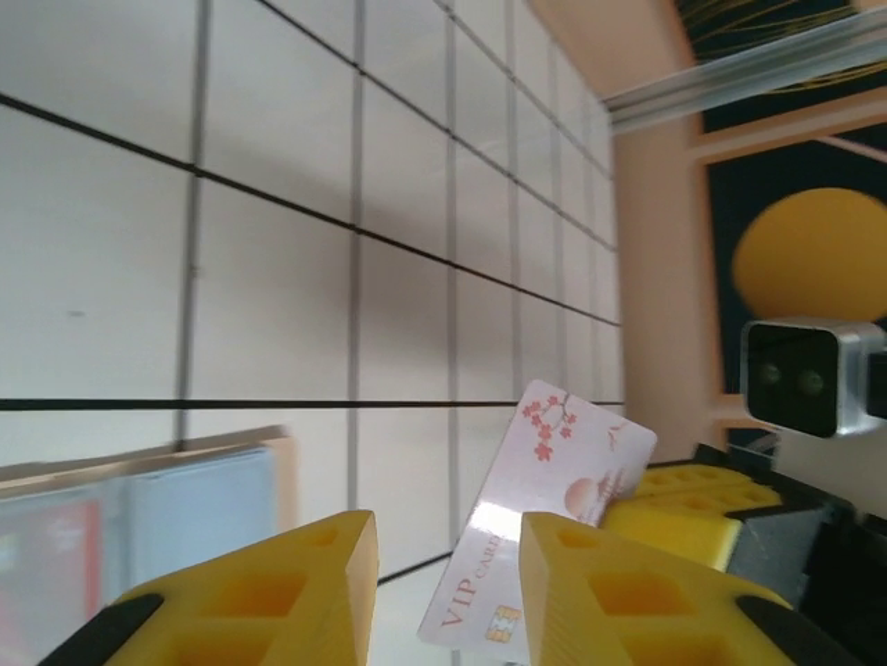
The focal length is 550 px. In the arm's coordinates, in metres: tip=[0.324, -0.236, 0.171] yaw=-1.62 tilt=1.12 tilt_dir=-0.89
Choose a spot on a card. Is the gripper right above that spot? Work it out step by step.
Card: at (571, 457)
Spot straight below the gripper: (55, 489)
Offset right in the image ≈ 0.086 m
Offset up in the image ≈ 0.011 m
Image right, in the arm's axes = (cos(yaw), sin(yaw)) = (cos(-1.62), sin(-1.62)) = (-0.049, -0.999)
Image up, in the arm's axes = (-sin(yaw), cos(yaw)) = (0.999, -0.049)
Move = offset right * image right + offset up * image up = 0.086 * (-0.049, -0.999) + 0.011 * (0.999, -0.049) = (0.007, -0.086) m
Target = tip + move = (0.324, -0.236) + (0.007, -0.086) = (0.331, -0.322) m
Distance to move = sqrt(0.007^2 + (-0.086)^2) = 0.086 m
Lined up (within 0.02 m)? 0.086 >= 0.02, so no
